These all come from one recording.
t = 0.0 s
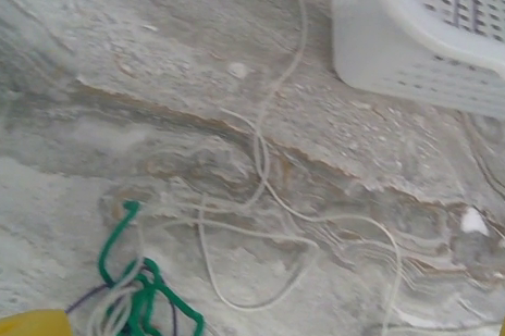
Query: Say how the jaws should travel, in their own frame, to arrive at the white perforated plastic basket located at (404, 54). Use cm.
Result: right by 5.6 centimetres, up by 3.6 centimetres, forward by 13.6 centimetres
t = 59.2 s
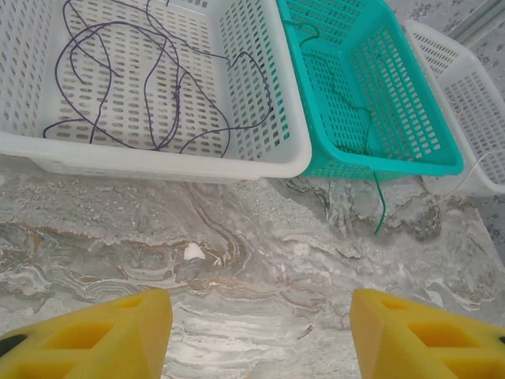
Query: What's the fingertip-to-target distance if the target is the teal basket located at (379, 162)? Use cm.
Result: 28.9 centimetres
